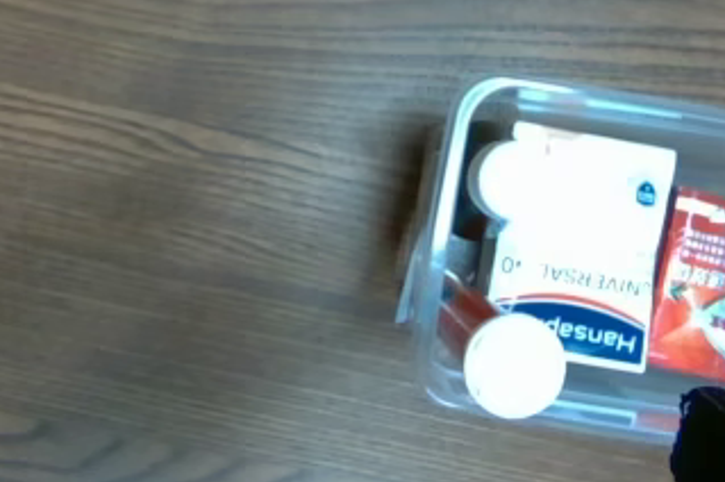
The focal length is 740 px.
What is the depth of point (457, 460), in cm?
38.0
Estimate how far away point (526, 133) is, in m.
0.348
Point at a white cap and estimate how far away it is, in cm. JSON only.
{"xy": [512, 353], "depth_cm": 24.2}
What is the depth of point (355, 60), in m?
0.385
